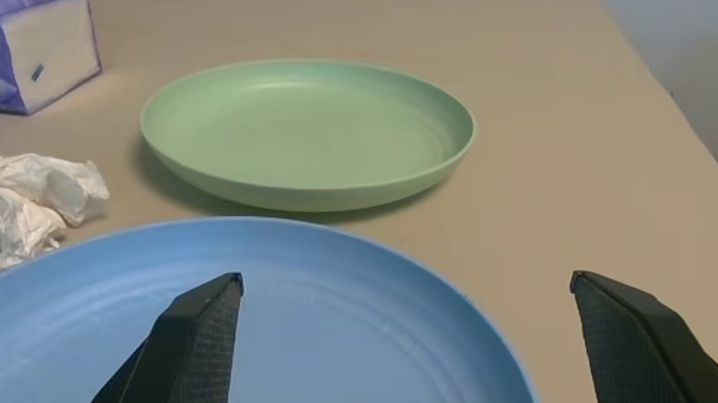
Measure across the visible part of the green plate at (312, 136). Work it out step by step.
Real span ≈ 19.1 cm
Endpoints: (145, 136), (473, 136)
Apparent span = 473 - 145 = 328 px
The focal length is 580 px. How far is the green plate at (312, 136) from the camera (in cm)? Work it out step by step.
Depth = focal length × real span / apparent span = 580 × 19.1 / 328 = 33.8 cm
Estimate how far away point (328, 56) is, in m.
0.515
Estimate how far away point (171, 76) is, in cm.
45.3
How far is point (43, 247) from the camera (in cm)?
26.2
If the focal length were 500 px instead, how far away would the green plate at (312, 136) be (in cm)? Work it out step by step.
Depth = focal length × real span / apparent span = 500 × 19.1 / 328 = 29.1 cm
